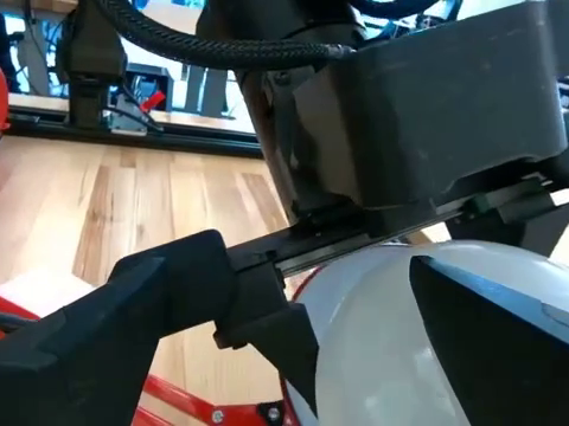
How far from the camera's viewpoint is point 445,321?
97mm

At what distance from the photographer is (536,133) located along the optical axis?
8.7 centimetres

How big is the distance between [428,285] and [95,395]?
8.3 cm

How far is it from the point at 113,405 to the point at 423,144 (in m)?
0.08

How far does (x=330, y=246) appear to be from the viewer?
0.13 metres

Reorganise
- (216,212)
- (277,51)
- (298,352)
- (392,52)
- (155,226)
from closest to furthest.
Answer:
(392,52), (277,51), (298,352), (155,226), (216,212)

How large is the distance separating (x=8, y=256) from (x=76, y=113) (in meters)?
0.26

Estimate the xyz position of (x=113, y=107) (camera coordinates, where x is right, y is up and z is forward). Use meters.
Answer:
(-0.238, 0.148, 0.524)

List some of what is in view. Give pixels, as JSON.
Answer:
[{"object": "bulb", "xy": [378, 337]}]

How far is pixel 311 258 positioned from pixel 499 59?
0.08 m

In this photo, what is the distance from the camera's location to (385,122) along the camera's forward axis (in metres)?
0.08

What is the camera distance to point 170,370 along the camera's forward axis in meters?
0.26

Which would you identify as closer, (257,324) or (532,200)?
(257,324)

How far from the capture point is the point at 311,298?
0.13 m

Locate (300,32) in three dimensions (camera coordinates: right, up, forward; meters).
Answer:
(0.005, 0.063, 0.134)

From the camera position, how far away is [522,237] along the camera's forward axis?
142 mm

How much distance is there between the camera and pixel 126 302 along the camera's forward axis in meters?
0.08

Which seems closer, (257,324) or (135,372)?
(135,372)
